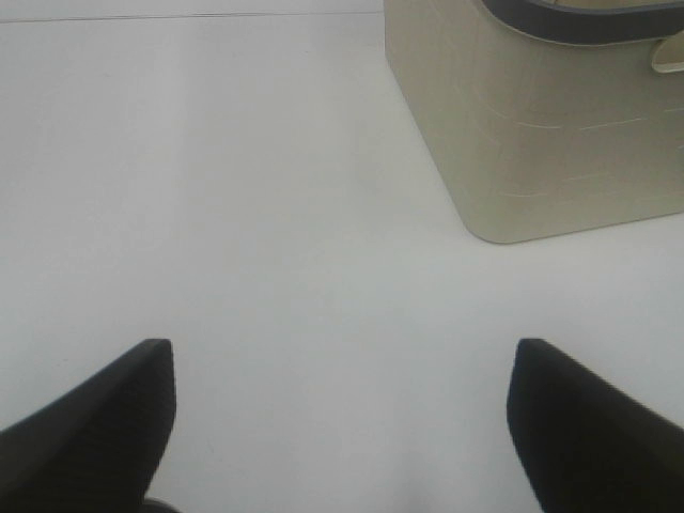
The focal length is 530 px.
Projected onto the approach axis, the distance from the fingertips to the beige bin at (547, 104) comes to 227 millimetres.
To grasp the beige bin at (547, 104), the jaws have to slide right.
